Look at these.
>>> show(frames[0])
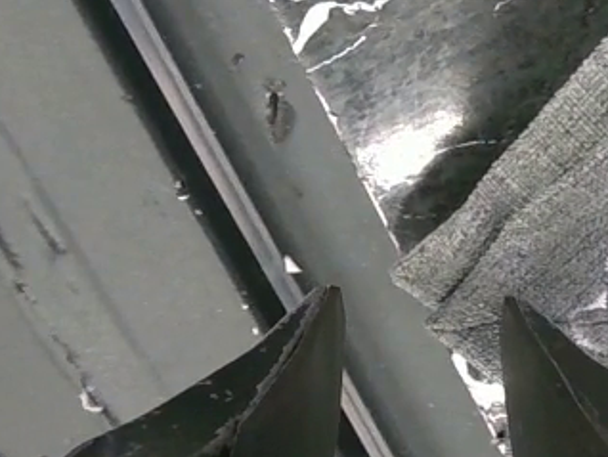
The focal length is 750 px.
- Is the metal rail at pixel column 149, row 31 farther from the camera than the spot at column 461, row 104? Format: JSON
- {"value": true}
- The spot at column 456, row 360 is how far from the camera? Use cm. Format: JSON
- {"value_cm": 17.3}
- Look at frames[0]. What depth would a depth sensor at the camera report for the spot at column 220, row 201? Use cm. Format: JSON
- {"value_cm": 18.7}
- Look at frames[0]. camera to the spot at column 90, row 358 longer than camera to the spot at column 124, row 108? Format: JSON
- {"value": true}
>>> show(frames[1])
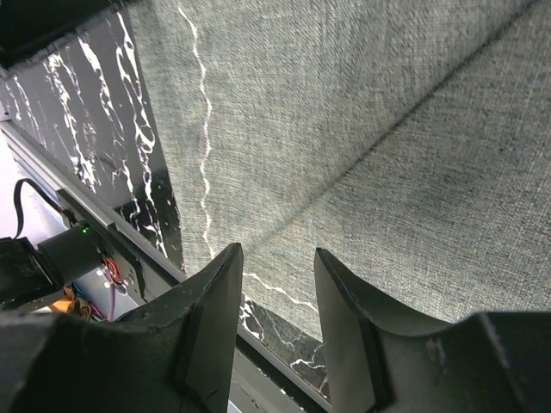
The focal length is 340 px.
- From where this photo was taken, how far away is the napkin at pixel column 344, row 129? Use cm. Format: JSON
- {"value_cm": 14.2}
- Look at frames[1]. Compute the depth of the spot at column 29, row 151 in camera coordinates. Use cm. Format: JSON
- {"value_cm": 51.5}
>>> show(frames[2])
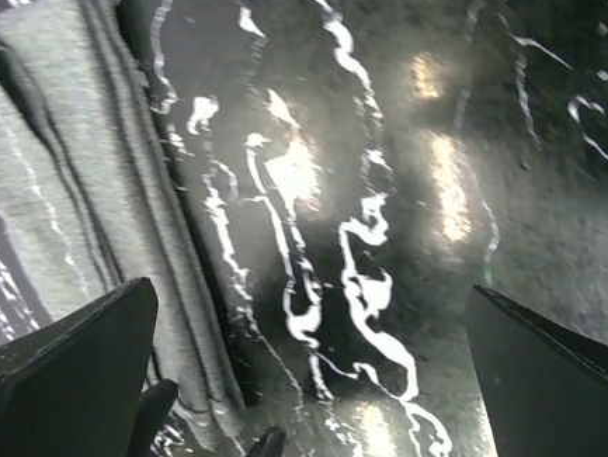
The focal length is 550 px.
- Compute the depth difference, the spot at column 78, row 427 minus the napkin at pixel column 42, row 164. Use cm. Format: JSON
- {"value_cm": -20.0}
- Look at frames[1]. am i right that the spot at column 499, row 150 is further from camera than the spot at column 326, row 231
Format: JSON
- {"value": false}
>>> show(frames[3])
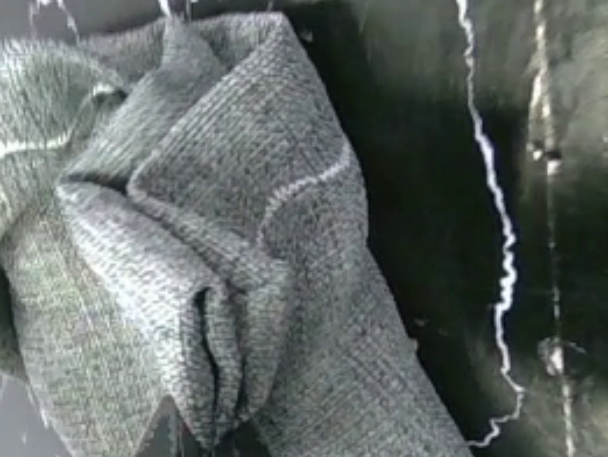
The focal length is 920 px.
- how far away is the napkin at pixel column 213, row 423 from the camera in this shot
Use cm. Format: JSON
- {"value_cm": 12.6}
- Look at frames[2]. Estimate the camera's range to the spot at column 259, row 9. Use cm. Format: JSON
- {"value_cm": 20.7}
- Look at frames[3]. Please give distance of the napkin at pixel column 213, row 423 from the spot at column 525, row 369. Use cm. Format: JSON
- {"value_cm": 5.0}
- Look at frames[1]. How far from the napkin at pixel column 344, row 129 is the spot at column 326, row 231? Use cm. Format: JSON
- {"value_cm": 5.9}
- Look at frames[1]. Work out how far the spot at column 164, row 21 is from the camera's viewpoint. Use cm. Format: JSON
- {"value_cm": 18.4}
